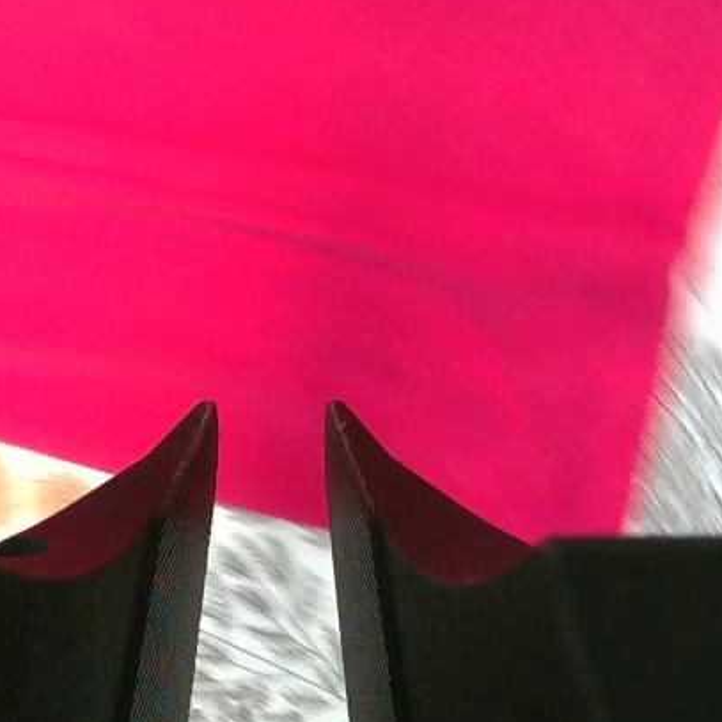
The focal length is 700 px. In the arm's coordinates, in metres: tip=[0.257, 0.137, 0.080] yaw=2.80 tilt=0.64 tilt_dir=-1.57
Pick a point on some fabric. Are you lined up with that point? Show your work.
Fabric: pixel (71, 167)
Spot straight below the gripper: (328, 331)
Offset right in the image ≈ -0.081 m
Offset up in the image ≈ 0.049 m
Image right, in the arm's axes = (cos(yaw), sin(yaw)) = (cos(2.80), sin(2.80)) = (-0.942, 0.335)
Image up, in the arm's axes = (-sin(yaw), cos(yaw)) = (-0.335, -0.942)
Move = offset right * image right + offset up * image up = -0.081 * (-0.942, 0.335) + 0.049 * (-0.335, -0.942) = (0.060, -0.073) m
Goal = tip + move = (0.257, 0.137) + (0.060, -0.073) = (0.317, 0.064) m
Distance to move = sqrt(0.060^2 + (-0.073)^2) = 0.094 m
Lined up (within 0.02 m)? 0.094 >= 0.02, so no
